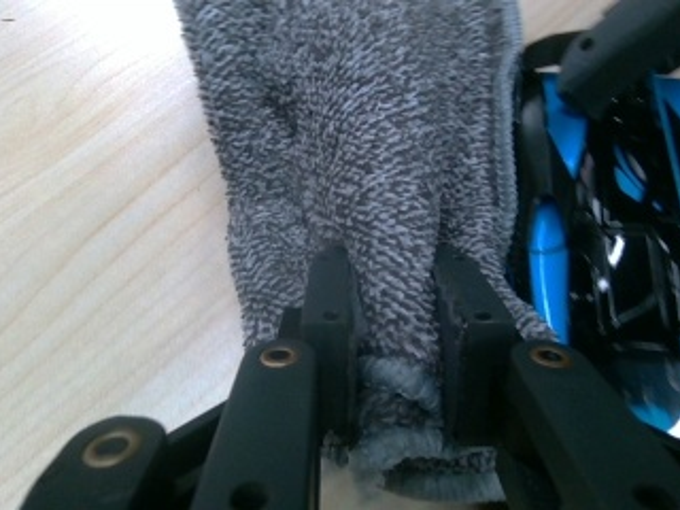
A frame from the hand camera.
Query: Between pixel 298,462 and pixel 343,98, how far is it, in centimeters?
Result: 7.5 centimeters.
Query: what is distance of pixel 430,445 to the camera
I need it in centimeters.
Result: 8.6 centimeters.
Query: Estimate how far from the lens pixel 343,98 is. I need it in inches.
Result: 3.9 inches.
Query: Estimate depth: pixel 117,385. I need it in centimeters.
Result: 12.6 centimeters.
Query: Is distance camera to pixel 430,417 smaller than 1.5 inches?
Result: Nope.
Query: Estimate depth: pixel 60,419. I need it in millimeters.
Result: 123 millimeters.
